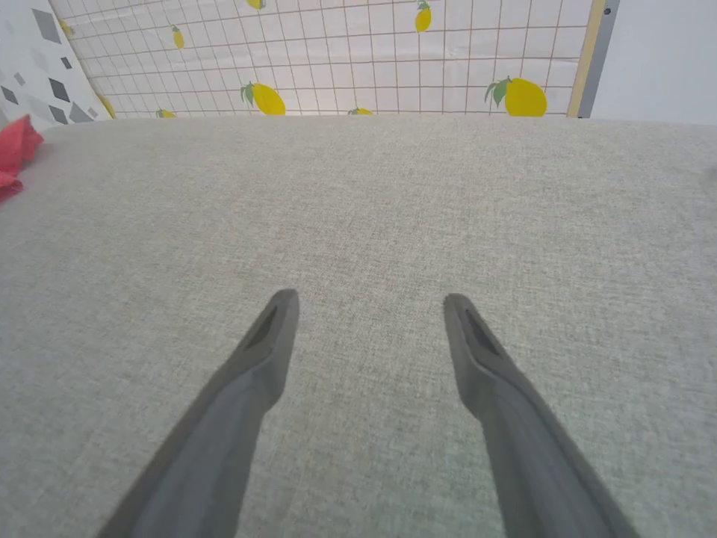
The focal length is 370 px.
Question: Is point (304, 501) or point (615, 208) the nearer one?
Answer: Point (304, 501), by the look of it.

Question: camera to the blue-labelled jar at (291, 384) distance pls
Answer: I'd need a view that shows the blue-labelled jar, and this one doesn't.

